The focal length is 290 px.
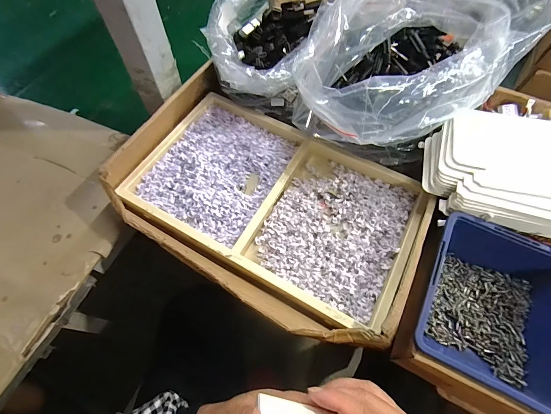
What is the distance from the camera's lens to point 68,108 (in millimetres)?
445

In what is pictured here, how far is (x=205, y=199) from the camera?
1.091 ft

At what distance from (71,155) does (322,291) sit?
0.374 meters

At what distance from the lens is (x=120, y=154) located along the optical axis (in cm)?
32.5

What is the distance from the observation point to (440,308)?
0.981 ft

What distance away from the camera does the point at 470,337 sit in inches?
11.25

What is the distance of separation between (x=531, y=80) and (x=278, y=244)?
434 millimetres

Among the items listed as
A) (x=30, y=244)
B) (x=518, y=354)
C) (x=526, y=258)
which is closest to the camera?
(x=518, y=354)

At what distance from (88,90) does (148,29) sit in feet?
0.782

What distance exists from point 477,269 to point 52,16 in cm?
85.2

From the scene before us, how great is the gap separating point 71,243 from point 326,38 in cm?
37.7

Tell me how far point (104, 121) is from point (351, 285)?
41.7 cm

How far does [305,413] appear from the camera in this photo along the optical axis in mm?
215

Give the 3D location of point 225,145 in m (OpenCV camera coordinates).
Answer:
(-0.063, -0.078, 0.370)

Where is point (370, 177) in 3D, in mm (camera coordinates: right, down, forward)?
(122, -38, 378)

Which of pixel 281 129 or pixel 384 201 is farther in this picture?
pixel 281 129

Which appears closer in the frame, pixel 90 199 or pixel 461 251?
pixel 461 251

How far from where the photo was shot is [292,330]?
27.3 cm

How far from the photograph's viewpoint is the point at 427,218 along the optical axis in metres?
0.305

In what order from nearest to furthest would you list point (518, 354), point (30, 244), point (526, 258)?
1. point (518, 354)
2. point (526, 258)
3. point (30, 244)

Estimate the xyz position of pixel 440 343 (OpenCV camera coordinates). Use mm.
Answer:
(157, 129, 279)

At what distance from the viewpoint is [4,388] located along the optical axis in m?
0.281
